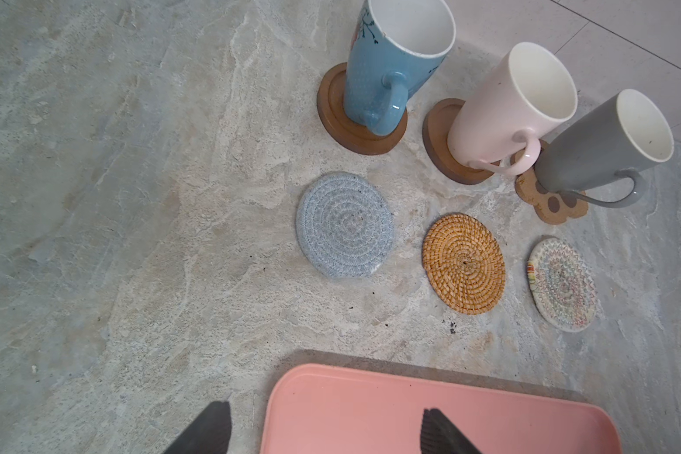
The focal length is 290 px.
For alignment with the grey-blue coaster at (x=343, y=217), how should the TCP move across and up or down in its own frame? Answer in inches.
right: 0.9, down: 0.8
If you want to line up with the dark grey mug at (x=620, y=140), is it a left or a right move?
right
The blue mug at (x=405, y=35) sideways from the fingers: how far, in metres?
right: 0.082
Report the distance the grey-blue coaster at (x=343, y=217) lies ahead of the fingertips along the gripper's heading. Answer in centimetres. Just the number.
22.0
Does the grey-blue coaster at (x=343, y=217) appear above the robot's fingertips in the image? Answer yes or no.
Yes
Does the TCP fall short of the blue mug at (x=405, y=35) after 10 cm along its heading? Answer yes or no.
Yes
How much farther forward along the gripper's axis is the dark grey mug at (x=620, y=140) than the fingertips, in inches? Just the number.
9.8
